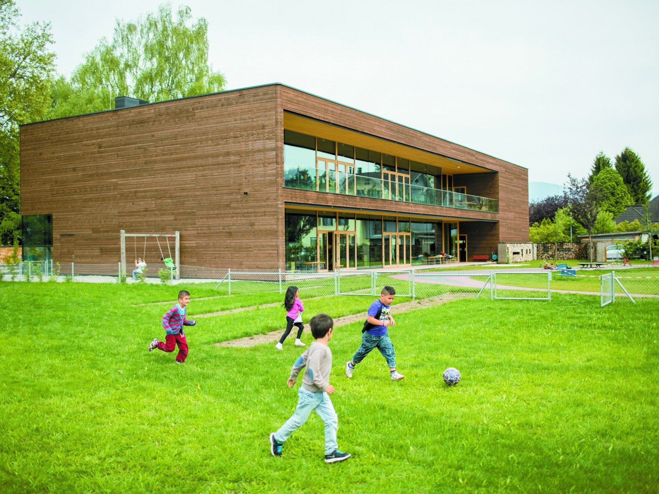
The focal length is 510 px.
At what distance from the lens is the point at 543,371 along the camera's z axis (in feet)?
25.5

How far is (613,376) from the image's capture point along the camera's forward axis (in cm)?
749

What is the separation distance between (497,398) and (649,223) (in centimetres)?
3859

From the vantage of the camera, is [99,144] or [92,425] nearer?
[92,425]

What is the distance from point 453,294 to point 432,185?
2451cm

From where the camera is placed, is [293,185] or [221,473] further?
[293,185]

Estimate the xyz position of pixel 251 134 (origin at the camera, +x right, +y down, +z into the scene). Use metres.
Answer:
(-3.61, -5.23, 23.77)

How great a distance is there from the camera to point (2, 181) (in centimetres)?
4256

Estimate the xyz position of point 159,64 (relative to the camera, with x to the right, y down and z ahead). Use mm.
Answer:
(-13694, -14671, 41344)

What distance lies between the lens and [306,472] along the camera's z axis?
4469 mm

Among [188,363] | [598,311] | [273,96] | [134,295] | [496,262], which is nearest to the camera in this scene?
[188,363]

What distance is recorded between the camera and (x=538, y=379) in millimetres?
7305

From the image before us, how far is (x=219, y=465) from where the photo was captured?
4.55m

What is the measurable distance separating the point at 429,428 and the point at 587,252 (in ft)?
153

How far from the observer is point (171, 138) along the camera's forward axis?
25828 millimetres

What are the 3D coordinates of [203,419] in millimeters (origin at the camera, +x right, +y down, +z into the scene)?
(-1400, 1922, 5711)

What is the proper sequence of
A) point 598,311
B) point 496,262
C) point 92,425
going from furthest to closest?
point 496,262 → point 598,311 → point 92,425

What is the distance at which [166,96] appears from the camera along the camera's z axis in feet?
136

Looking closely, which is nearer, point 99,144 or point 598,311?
point 598,311

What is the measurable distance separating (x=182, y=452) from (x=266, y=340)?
228 inches

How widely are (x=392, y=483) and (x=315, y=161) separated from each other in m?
25.5

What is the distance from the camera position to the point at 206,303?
1545 centimetres

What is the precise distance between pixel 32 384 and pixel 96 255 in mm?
22732
